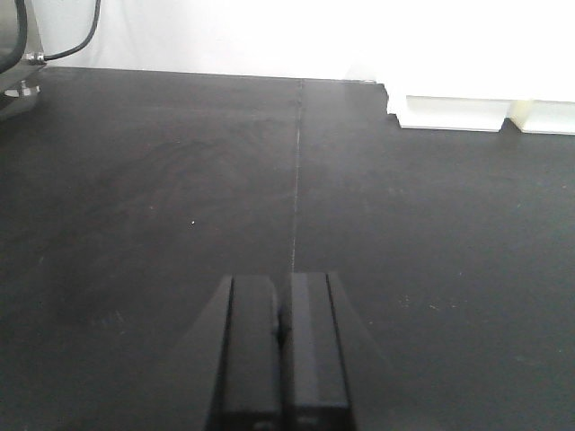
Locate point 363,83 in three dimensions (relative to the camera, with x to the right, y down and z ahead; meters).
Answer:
(0.144, -0.189, 0.751)

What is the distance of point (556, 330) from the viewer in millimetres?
309

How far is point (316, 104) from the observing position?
2.174ft

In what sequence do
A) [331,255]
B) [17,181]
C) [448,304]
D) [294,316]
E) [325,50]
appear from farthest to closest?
[325,50]
[17,181]
[331,255]
[448,304]
[294,316]

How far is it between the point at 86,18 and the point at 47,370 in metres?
0.65

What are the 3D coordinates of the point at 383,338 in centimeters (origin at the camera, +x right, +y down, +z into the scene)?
(7.0, 9.6, 29.7)

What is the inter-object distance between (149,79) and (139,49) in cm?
7.8

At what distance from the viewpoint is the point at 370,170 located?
0.49 meters

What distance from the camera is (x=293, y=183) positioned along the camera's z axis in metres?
0.47

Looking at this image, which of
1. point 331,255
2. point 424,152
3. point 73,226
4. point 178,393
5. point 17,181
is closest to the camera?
point 178,393

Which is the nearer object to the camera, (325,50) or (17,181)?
(17,181)

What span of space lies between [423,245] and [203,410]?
1.135 ft

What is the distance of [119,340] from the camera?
0.29 metres

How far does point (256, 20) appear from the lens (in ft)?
2.43

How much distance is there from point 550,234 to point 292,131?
1.013 ft

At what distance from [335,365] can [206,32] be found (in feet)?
2.48

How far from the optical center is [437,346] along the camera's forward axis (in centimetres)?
29.4

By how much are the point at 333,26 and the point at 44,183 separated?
20.10 inches

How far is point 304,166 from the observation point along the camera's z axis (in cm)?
49.7

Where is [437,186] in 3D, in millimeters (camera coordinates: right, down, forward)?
(167, -10, 468)

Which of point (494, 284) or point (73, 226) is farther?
point (73, 226)

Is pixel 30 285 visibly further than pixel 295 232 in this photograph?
No

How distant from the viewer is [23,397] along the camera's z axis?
25.7cm
